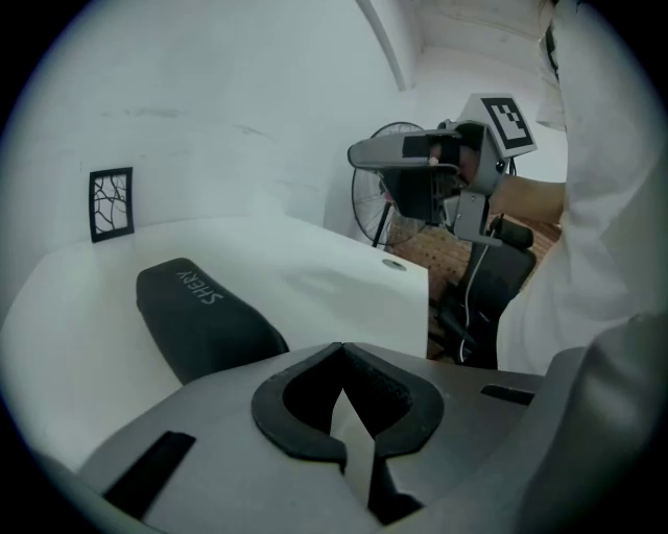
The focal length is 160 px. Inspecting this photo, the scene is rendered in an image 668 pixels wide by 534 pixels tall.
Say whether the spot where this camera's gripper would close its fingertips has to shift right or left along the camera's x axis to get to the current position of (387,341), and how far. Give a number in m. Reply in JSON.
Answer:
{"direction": "right", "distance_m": 0.048}

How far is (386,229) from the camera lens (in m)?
1.145

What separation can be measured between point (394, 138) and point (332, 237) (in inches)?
15.17

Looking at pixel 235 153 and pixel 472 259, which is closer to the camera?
pixel 235 153

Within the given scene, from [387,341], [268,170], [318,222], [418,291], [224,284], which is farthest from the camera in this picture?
[318,222]

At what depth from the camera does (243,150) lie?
0.388 m

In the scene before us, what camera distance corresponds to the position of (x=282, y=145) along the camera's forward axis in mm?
490

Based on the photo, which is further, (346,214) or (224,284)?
(346,214)

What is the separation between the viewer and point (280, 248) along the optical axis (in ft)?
1.056

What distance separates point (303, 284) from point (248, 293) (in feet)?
0.254

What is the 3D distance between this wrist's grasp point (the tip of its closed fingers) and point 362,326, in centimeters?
7.2

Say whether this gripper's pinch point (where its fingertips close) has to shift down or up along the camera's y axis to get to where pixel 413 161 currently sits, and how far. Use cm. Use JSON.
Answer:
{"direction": "up", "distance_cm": 14.7}

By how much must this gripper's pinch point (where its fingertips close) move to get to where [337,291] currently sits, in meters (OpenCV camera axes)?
(-0.007, -0.016, 0.122)

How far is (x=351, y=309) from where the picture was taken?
0.660ft

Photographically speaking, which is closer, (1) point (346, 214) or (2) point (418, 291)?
(2) point (418, 291)

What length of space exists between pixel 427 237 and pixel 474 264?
0.734 metres

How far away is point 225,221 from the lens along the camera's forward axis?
39.9 cm

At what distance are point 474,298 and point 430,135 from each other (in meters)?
1.318

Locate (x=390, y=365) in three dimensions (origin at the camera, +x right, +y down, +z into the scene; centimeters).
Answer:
(2.8, 5.1, 7.1)

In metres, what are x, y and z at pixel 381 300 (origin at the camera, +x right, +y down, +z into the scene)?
(0.068, 0.053, 0.233)

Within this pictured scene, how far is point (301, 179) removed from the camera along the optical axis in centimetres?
65.0

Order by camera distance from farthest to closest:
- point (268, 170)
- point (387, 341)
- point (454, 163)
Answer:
point (268, 170) > point (387, 341) > point (454, 163)

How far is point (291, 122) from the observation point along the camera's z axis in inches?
18.36

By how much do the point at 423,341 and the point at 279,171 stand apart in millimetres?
678

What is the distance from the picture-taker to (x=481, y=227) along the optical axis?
126 millimetres

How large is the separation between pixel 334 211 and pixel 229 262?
0.848 meters

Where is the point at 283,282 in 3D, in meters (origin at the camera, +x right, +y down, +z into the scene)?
(-0.078, 0.023, 0.221)
